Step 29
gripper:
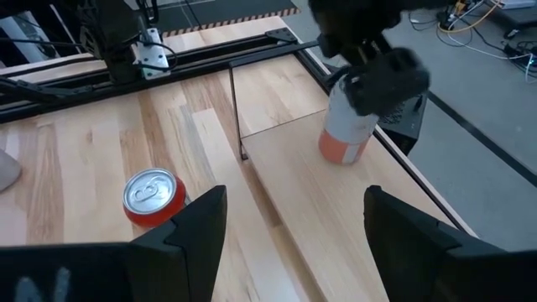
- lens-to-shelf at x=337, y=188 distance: 37.8 centimetres
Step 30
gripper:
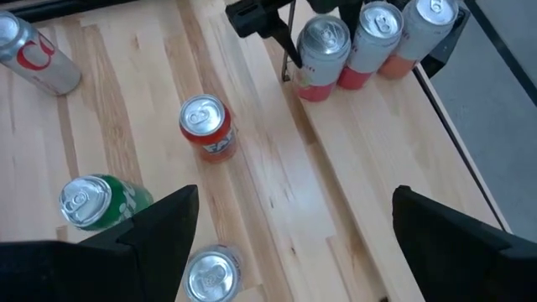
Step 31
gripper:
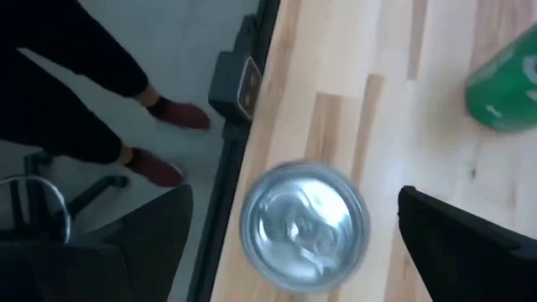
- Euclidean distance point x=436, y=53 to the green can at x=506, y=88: 6.8 centimetres
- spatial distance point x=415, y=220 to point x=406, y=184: 16.0 centimetres
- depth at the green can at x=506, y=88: 19.6 centimetres
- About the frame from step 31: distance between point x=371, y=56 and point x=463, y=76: 8.1 centimetres
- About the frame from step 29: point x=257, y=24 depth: 72.1 centimetres
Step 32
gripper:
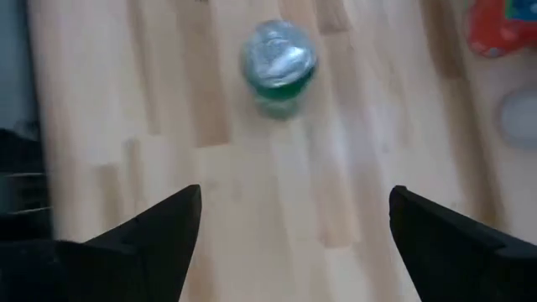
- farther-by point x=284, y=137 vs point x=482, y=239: 23.0 centimetres
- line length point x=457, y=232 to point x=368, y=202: 22.3 centimetres
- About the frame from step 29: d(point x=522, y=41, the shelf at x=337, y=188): 282.7 centimetres
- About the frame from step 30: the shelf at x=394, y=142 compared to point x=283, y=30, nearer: point x=283, y=30
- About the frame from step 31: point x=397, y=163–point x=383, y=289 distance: 10.7 centimetres
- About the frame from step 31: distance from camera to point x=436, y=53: 24.4 centimetres
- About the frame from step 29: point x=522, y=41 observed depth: 219.4 centimetres
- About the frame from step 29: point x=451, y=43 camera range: 225.5 centimetres
